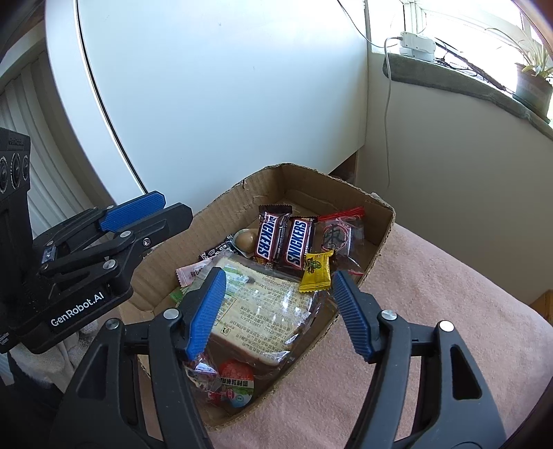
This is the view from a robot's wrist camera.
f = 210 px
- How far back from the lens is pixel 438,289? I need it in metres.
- I'd say 0.177 m.
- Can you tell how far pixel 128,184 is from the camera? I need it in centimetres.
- About 20.5 cm.
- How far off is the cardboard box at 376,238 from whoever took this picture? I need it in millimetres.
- Estimated at 222 mm.
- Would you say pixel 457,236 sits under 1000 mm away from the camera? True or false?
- True.
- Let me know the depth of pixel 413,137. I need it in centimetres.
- Roughly 48.0 cm.
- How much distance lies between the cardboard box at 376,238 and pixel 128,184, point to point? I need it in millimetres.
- The distance is about 296 mm.
